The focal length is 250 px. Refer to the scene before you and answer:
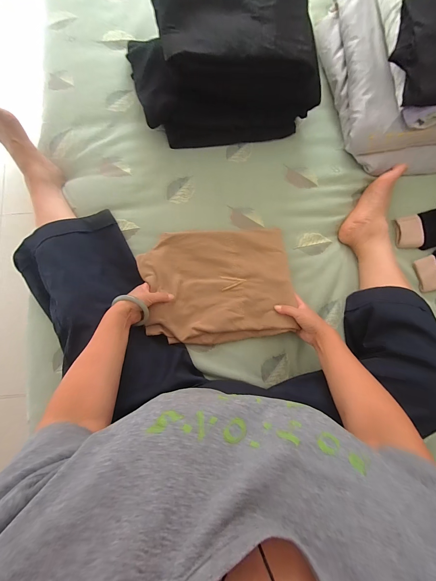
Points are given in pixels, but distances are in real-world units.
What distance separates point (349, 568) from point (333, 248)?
593mm

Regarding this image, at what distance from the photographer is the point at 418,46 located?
0.53m

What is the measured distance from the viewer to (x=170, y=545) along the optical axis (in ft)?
0.55

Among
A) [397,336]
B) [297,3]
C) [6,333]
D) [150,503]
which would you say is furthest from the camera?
[6,333]

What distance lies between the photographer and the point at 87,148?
64.3cm

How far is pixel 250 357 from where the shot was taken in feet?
1.90

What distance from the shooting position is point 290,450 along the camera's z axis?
0.21 meters

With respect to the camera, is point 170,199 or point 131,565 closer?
point 131,565

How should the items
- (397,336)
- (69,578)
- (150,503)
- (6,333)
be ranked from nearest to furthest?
1. (69,578)
2. (150,503)
3. (397,336)
4. (6,333)

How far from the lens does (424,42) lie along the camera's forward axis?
52.6 centimetres

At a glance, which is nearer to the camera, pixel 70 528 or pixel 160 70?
pixel 70 528

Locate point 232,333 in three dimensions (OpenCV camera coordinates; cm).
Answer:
(3.3, 9.7, 57.6)

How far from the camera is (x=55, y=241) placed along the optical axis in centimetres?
55.0

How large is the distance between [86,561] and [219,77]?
0.81 metres

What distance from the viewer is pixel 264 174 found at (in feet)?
2.13

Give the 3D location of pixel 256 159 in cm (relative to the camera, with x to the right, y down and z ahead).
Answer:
(9.9, -34.2, 66.1)

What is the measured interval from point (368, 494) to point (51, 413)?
1.223ft

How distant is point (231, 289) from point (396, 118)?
550 mm

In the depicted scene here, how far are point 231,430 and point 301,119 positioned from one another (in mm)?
756

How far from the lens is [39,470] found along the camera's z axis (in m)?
0.22

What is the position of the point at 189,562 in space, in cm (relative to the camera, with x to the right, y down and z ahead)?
(-1.7, 17.0, 15.8)

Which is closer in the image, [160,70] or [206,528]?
[206,528]

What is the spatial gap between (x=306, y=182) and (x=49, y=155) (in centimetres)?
66.9
